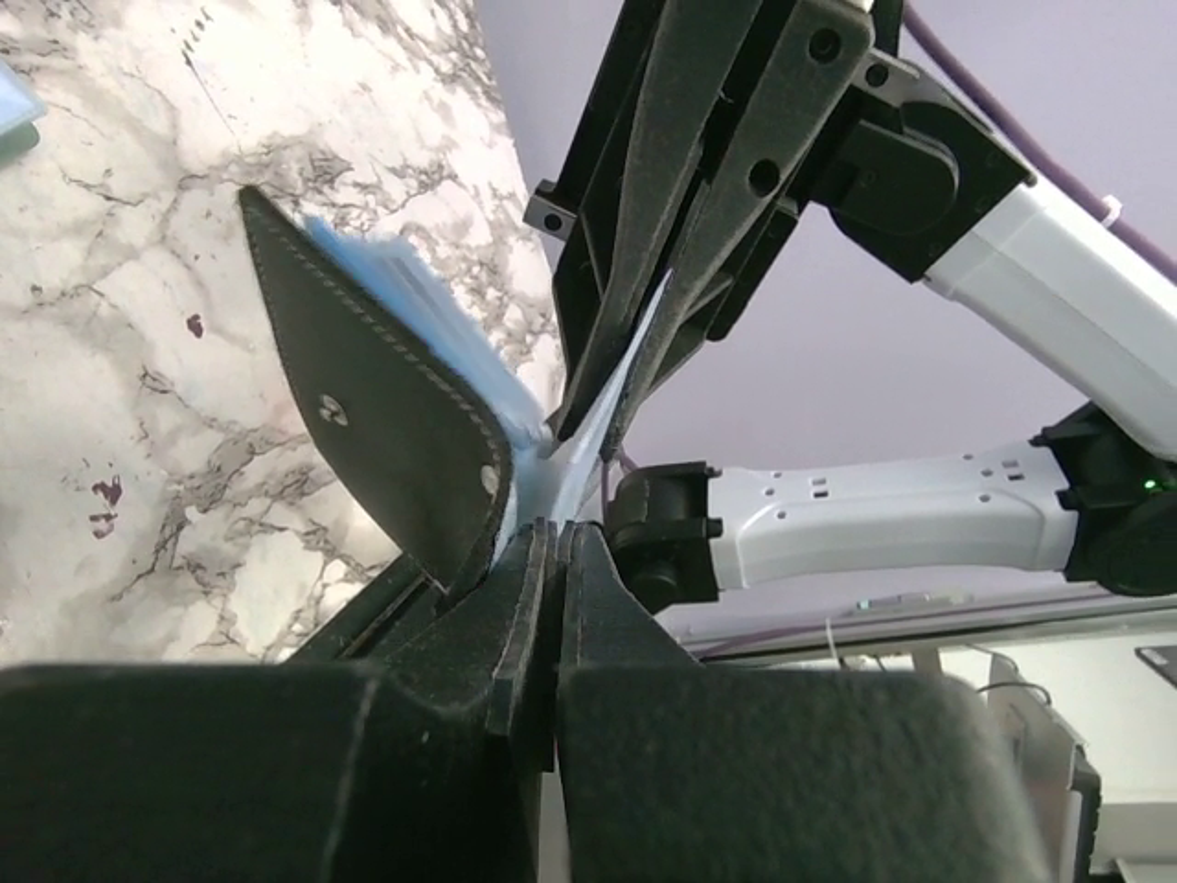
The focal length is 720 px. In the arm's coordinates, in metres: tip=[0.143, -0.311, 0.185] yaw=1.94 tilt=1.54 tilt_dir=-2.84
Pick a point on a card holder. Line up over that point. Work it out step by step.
Card holder: at (418, 449)
Spot straight below the gripper: (3, 649)
Offset right in the picture: about -0.030 m, ignoring height (the point only appears right of the landing spot because of the viewpoint)
Offset up in the picture: about 0.008 m
Picture right, in the arm's axes = (cos(yaw), sin(yaw)) = (cos(1.94), sin(1.94)) = (-0.361, 0.933)
Picture up, in the arm's axes = (-sin(yaw), cos(yaw)) = (-0.933, -0.361)
Move = offset right * picture right + offset up * picture up = -0.030 * (-0.361, 0.933) + 0.008 * (-0.933, -0.361) = (0.003, -0.031) m
Goal = tip + move = (0.143, -0.311) + (0.003, -0.031) = (0.146, -0.342) m
Length of the move = sqrt(0.003^2 + (-0.031)^2) = 0.031 m
Lined up before the move (within 0.02 m)? 0.031 >= 0.02, so no
